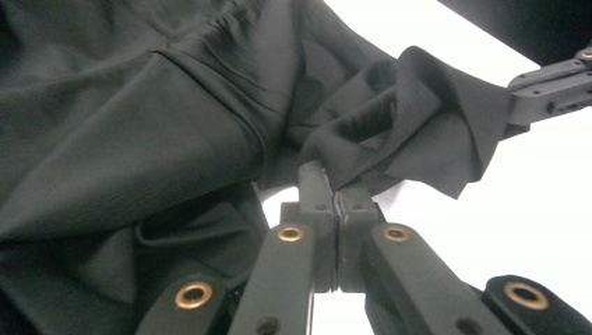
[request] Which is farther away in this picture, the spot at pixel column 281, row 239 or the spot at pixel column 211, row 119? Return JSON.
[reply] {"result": "spot at pixel column 211, row 119"}
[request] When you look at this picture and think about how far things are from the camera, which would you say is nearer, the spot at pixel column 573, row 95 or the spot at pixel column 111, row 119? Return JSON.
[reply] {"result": "spot at pixel column 111, row 119"}
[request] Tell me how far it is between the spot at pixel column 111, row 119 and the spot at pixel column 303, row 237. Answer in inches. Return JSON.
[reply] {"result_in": 4.2}
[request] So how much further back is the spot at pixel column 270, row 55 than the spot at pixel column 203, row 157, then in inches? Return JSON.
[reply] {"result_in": 3.0}
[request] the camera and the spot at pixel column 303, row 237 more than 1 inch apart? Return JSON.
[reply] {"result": true}
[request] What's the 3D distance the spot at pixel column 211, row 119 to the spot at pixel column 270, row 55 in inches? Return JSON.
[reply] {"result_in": 3.3}
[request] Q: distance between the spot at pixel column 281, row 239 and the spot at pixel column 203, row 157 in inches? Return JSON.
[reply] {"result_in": 2.5}
